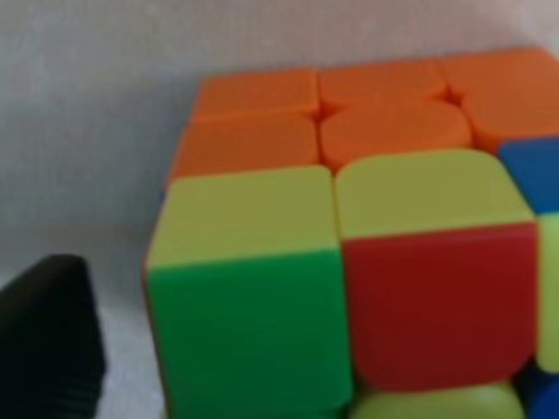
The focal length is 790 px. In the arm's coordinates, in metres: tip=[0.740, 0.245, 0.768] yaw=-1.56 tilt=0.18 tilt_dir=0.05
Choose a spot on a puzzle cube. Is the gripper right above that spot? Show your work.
Puzzle cube: at (424, 263)
Where the gripper would land: (387, 306)
Offset right in the image ≈ 0.003 m
Offset up in the image ≈ 0.022 m
Image right, in the arm's axes = (cos(yaw), sin(yaw)) = (cos(-1.56), sin(-1.56)) = (0.011, -1.000)
Image up, in the arm's axes = (-sin(yaw), cos(yaw)) = (1.000, 0.011)
Move = offset right * image right + offset up * image up = 0.003 * (0.011, -1.000) + 0.022 * (1.000, 0.011) = (0.022, -0.003) m
Goal = tip + move = (0.740, 0.245) + (0.022, -0.003) = (0.762, 0.242) m
Distance to move = sqrt(0.022^2 + (-0.003)^2) = 0.022 m
Lined up (within 0.02 m)? 0.022 >= 0.02, so no
